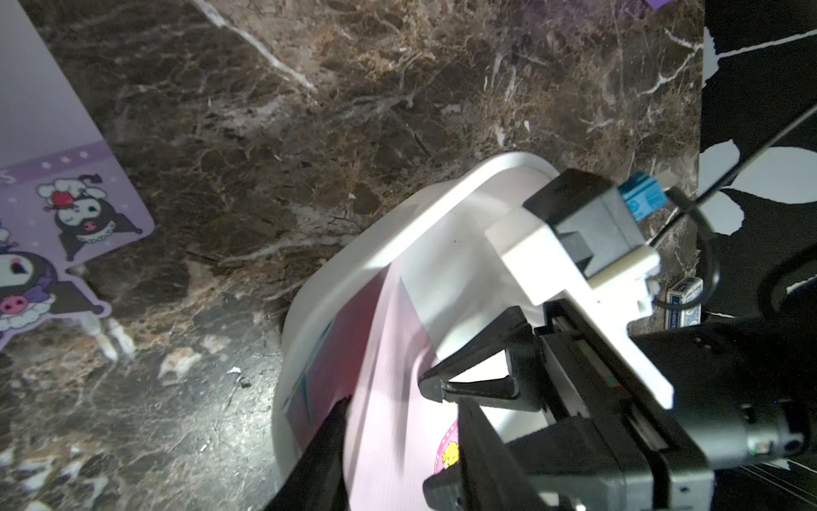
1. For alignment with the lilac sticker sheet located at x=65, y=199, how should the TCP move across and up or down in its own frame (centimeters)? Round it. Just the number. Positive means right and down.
(-12, -6)
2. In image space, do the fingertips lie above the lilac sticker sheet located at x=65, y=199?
no
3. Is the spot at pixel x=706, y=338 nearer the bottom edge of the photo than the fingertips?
no
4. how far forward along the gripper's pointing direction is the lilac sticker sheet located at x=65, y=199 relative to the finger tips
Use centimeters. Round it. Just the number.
4
